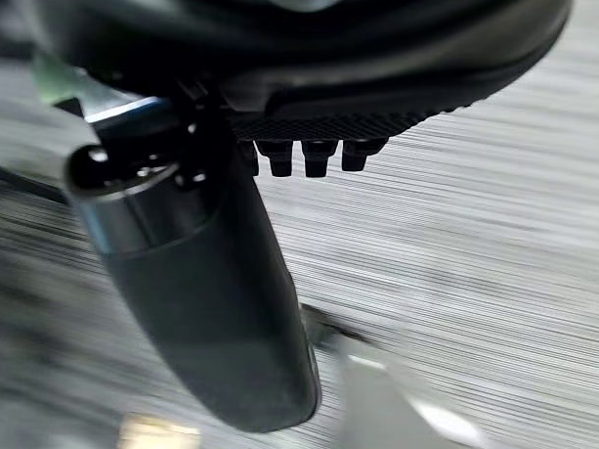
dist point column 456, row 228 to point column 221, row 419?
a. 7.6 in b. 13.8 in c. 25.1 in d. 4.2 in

c.

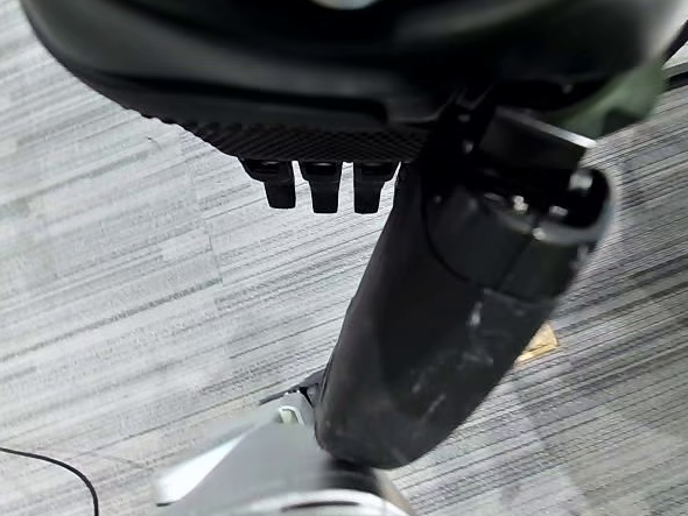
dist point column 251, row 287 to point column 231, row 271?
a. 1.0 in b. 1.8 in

b.

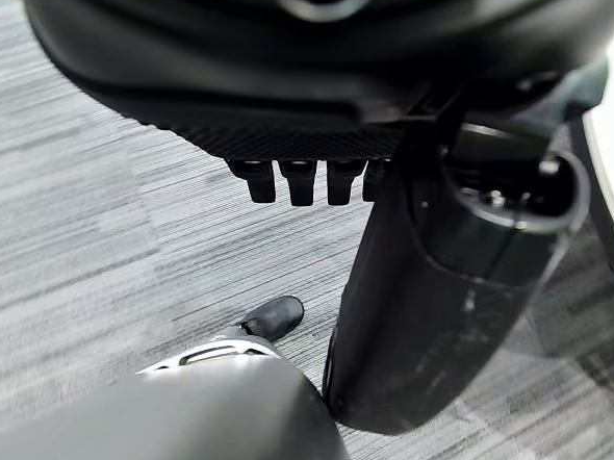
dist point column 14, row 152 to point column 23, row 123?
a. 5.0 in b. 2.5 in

b.

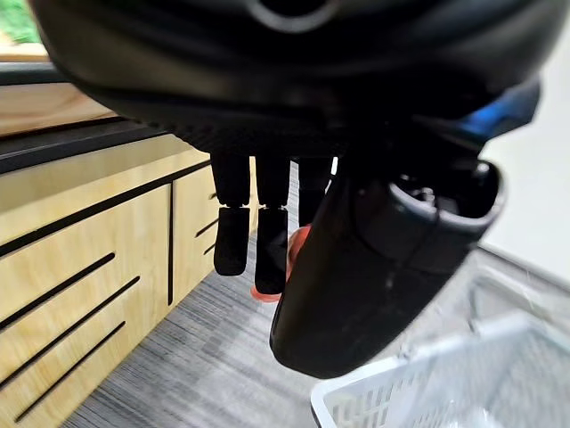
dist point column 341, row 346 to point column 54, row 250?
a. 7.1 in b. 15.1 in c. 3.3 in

b.

